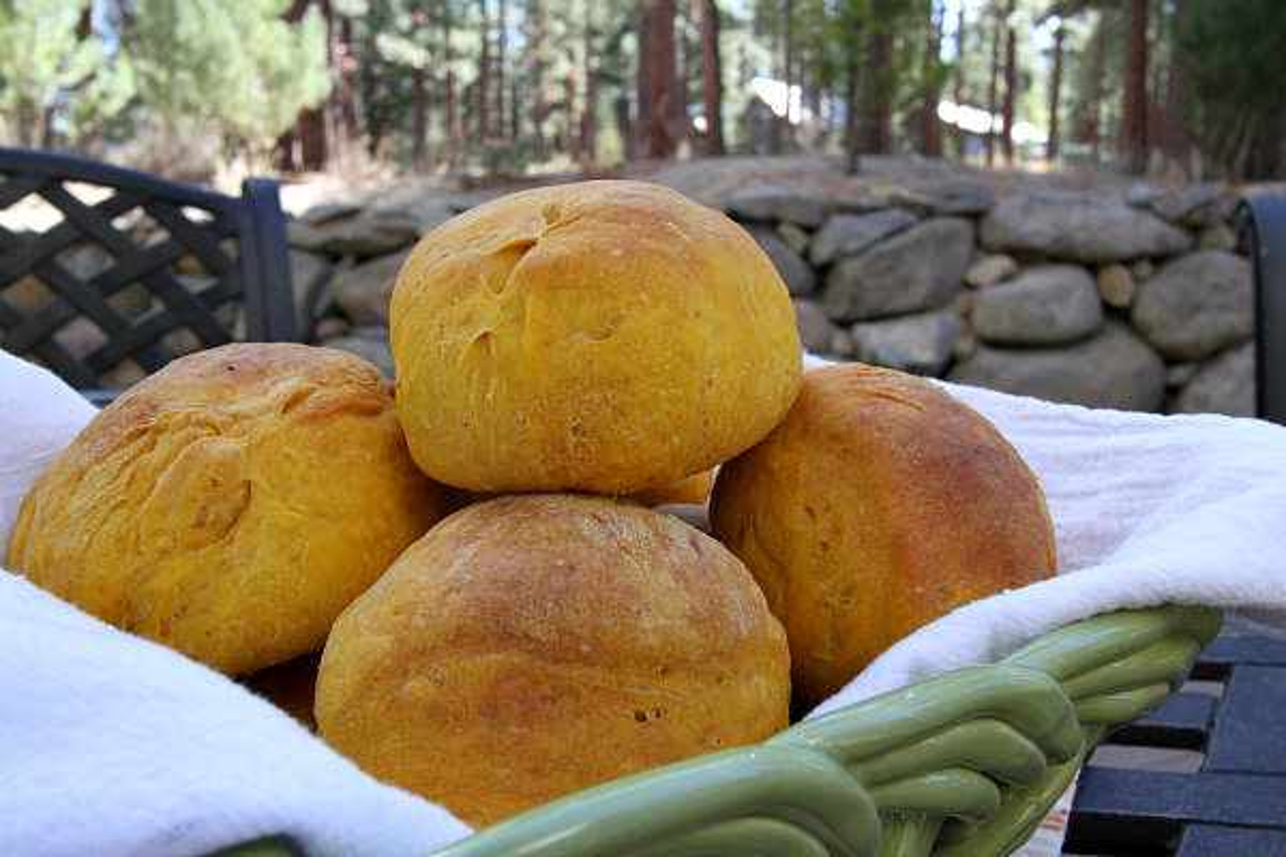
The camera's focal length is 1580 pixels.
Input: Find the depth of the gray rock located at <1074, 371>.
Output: 330.4 cm from the camera.
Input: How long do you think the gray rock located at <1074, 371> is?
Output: It's 45.0 cm long.
